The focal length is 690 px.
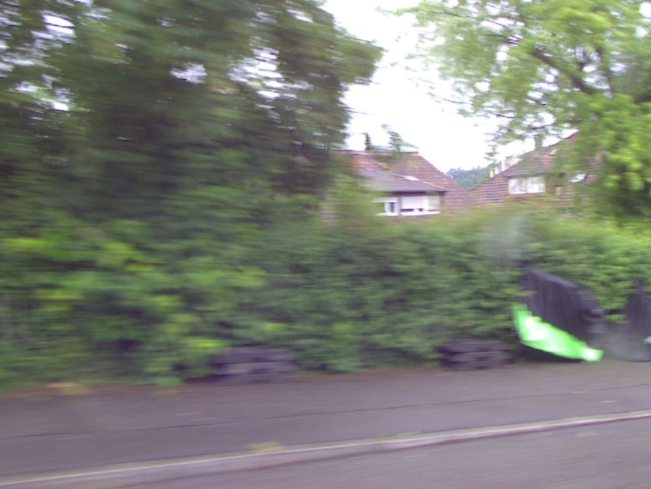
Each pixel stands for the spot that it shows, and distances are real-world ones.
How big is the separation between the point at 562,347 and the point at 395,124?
356cm

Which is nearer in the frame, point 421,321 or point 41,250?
point 41,250

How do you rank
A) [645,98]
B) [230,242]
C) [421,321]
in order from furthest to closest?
[645,98], [421,321], [230,242]

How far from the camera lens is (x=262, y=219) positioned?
28.0 feet

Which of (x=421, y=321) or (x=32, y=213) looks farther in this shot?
(x=421, y=321)

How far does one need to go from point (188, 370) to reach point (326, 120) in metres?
3.18

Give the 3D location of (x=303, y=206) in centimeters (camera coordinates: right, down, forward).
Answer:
(-29, -48, 903)

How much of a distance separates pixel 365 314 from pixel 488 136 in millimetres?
11833

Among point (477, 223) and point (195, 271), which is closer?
point (195, 271)

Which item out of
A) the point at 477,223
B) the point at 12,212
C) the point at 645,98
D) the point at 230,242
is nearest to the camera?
the point at 12,212

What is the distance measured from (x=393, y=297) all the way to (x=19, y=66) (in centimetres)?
472

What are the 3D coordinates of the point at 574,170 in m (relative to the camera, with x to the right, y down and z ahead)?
(5.97, -1.71, 16.85)

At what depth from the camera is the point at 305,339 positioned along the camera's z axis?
7555 millimetres

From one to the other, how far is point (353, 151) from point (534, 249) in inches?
109

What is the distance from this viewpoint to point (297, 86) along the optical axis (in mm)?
7058

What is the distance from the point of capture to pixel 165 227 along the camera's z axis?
682cm

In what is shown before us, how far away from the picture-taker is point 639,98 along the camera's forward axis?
15.1 metres

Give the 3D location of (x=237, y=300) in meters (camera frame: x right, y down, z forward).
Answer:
(-0.93, 0.56, 7.20)

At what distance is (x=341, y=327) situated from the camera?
25.5ft

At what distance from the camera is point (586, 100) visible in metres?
13.8

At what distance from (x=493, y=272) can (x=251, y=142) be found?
351 cm

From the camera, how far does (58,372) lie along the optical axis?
635cm

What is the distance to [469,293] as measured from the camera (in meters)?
8.70
